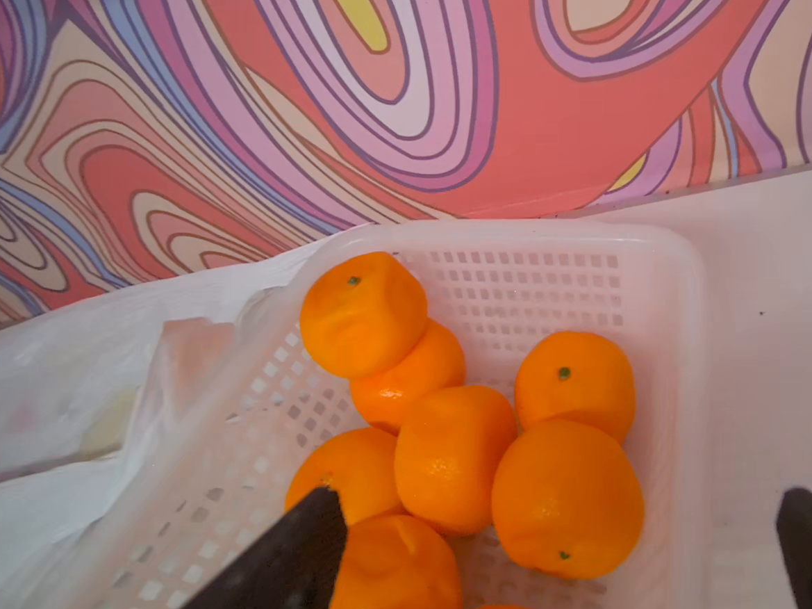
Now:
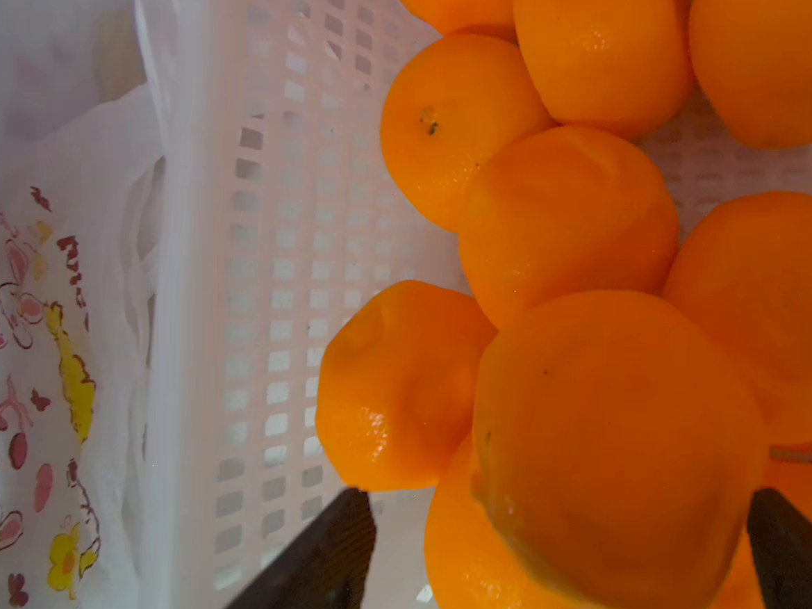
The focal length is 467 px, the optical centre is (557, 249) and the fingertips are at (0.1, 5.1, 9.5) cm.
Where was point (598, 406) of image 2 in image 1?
out of view
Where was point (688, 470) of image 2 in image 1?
out of view
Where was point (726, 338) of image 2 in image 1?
out of view
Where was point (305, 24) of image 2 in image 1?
[271, 415]
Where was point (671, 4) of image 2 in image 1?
[480, 461]
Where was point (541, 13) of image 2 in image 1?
[409, 441]
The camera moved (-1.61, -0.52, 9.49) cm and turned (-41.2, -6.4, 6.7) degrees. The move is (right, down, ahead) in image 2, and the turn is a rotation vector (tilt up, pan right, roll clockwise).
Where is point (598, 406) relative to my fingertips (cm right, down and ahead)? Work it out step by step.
Match in image 1: out of view, so can't triangulate
Estimated depth ≈ 9.2 cm
Right of the camera ≈ 0.8 cm
Down from the camera ≈ 2.9 cm
From the fingertips = (right, down, depth) - fingertips = (0.8, 2.9, 9.2) - (0.1, 5.1, 9.5) = (0.7, -2.2, -0.3) cm
Between the fingers? no
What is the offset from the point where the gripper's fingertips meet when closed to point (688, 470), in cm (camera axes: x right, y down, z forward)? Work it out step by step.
Match in image 1: out of view, so can't triangulate
Estimated depth ≈ 8.8 cm
Right of the camera ≈ 2.5 cm
Down from the camera ≈ 3.9 cm
From the fingertips = (right, down, depth) - fingertips = (2.5, 3.9, 8.8) - (0.1, 5.1, 9.5) = (2.4, -1.2, -0.7) cm
Between the fingers? maybe
